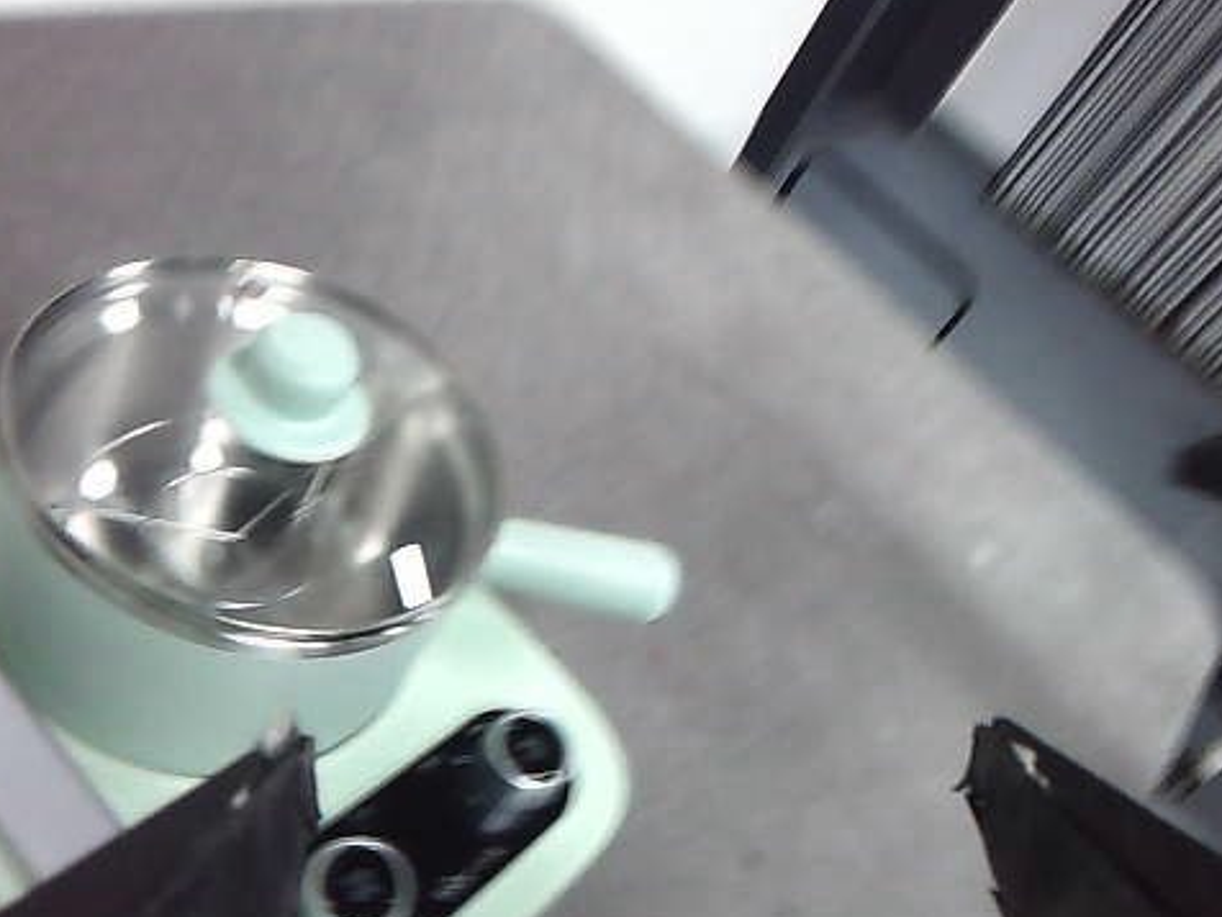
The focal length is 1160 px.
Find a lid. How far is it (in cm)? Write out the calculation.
Pixel: (247, 455)
Opposite edges: (35, 319), (456, 587)
Span in pixels = √((456 - 35)² + (587 - 319)²) = 499 px
Real span ≈ 15.4 cm
Distance = focal length · real span / span in pixels = 1160 · 15.4 / 499 = 35.8 cm
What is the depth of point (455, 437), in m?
0.419
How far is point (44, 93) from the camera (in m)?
0.644
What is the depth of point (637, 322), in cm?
77.3
